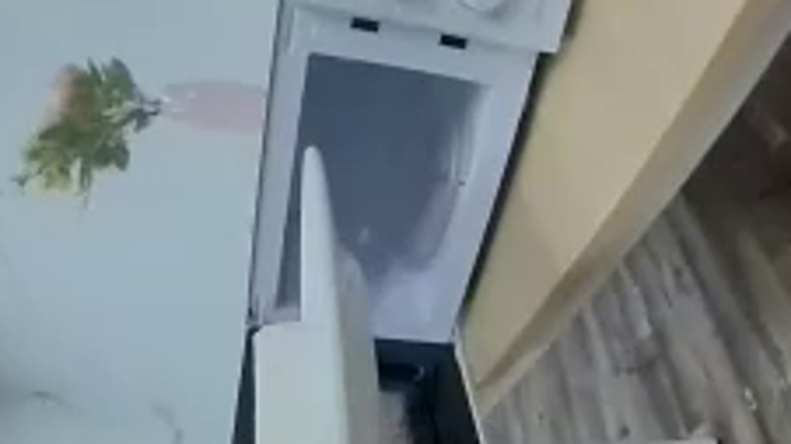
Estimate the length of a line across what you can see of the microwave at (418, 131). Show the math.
Real size: about 22.9 cm
Edge pixels: (266, 109), (512, 145)
Size in the image = sqrt((512 - 266)^2 + (145 - 109)^2) = 249 px
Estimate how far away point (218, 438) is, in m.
3.13
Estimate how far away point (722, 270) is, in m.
1.03
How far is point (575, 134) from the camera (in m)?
0.40
